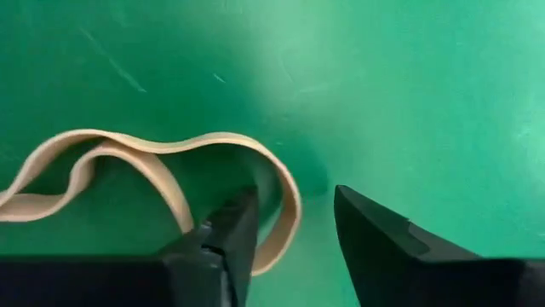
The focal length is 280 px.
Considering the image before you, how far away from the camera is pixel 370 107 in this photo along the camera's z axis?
0.108 metres

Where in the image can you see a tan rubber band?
(162, 147)

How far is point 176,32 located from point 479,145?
0.133m

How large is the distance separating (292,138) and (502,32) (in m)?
0.096

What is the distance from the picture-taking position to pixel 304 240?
118 mm

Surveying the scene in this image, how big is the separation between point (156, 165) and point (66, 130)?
1.19 inches

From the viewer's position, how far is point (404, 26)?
0.335 ft

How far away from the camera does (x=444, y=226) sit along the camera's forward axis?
0.131 metres

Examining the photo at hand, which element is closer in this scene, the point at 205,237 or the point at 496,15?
the point at 205,237

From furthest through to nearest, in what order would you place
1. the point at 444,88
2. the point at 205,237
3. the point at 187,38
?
the point at 444,88 → the point at 187,38 → the point at 205,237

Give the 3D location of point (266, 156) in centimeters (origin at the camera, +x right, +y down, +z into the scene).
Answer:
(-0.2, 0.1, 9.9)

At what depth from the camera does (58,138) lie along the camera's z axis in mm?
85

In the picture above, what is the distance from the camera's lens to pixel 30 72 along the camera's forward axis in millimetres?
84

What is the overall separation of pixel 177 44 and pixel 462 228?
149mm

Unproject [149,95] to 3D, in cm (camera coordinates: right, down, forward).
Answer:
(-4.1, -1.9, 9.2)

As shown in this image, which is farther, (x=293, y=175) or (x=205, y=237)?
(x=293, y=175)

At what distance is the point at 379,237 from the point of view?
2.71 inches

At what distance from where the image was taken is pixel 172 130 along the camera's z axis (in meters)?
0.096
